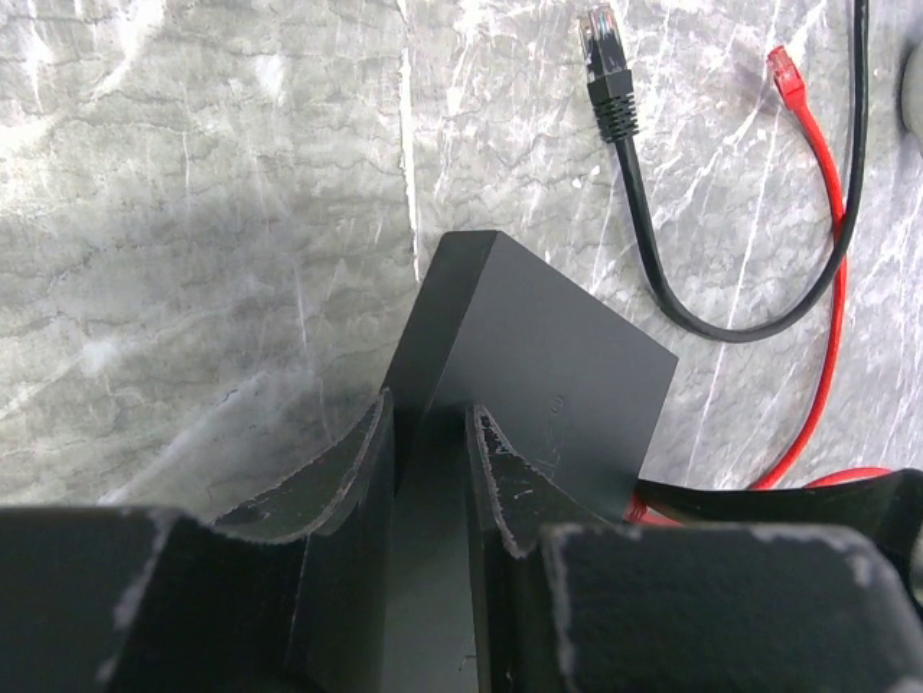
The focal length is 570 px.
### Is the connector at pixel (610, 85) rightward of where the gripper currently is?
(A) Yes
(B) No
A

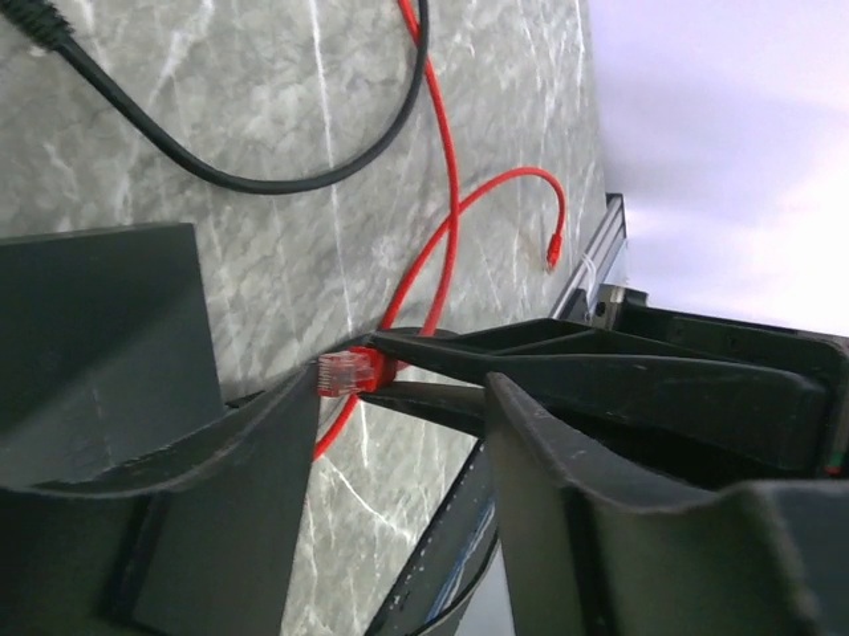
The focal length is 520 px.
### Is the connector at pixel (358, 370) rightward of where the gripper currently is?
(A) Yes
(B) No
B

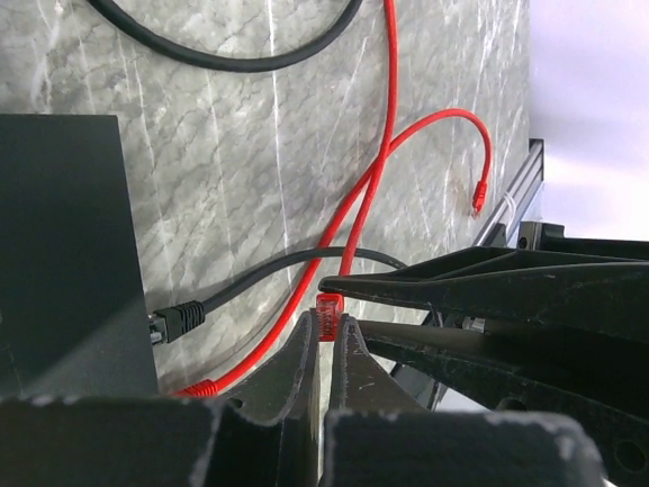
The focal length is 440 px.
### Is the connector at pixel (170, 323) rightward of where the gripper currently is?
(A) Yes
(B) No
B

